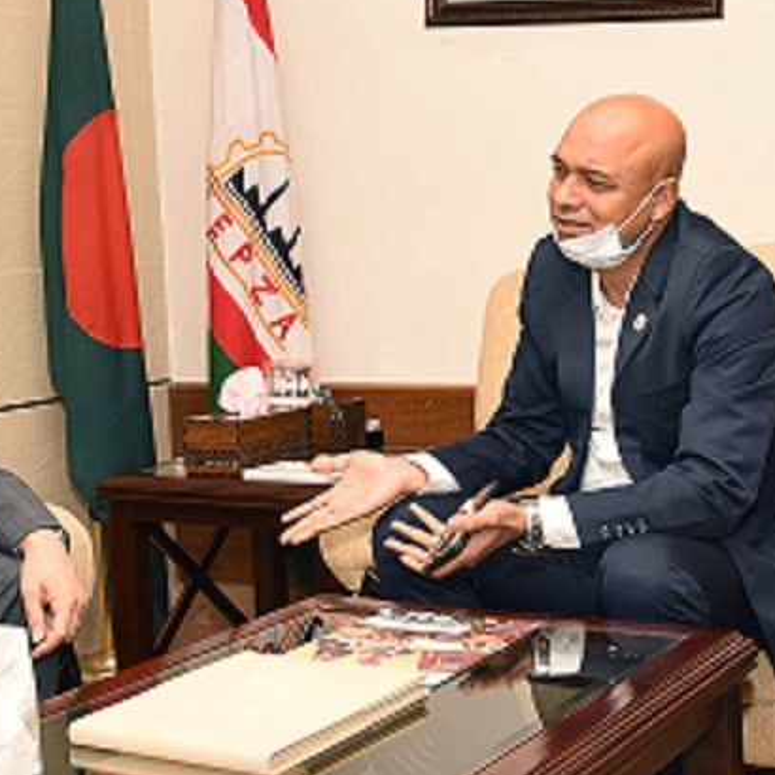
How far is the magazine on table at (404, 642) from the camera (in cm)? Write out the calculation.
Edge pixels: (319, 616), (530, 635)
Physical size ≈ 29.0 cm
Size in the image = √((530 − 319)² + (635 − 616)²) = 212 px
Focal length ≈ 1960 px
Depth = focal length × physical size ÷ size in the image = 1960 × 29.0 ÷ 212 = 268.1 cm
